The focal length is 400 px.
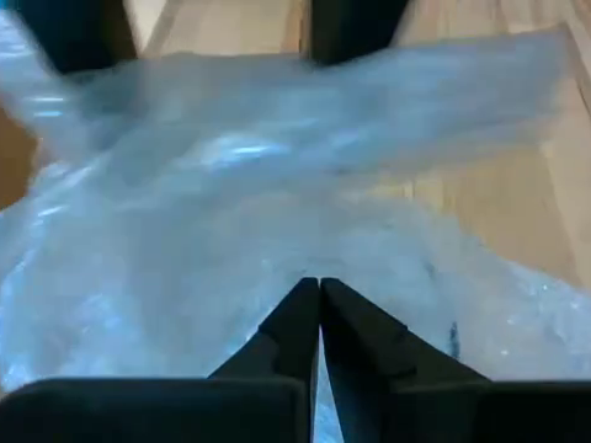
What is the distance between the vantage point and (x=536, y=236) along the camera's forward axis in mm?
247

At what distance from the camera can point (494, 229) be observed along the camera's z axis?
0.252m

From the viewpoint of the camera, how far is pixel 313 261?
0.243 metres

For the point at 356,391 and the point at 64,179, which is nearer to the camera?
the point at 356,391

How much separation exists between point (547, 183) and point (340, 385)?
0.813 feet

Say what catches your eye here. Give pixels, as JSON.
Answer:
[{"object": "bubble wrap", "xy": [254, 211]}]

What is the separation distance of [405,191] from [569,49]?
0.201 meters

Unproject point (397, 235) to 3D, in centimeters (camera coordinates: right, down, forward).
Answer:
(6.4, 0.9, 25.4)

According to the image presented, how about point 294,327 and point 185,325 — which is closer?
point 294,327

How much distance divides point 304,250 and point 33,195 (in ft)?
0.614

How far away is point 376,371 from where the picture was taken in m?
0.062

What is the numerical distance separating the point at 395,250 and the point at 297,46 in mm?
223

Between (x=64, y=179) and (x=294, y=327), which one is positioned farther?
(x=64, y=179)

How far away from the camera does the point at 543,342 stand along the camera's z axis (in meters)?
0.213

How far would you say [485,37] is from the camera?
1.149 ft

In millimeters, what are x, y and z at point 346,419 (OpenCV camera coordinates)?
(10, 40, 80)

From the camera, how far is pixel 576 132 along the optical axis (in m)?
0.287

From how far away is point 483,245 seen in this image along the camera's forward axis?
247mm
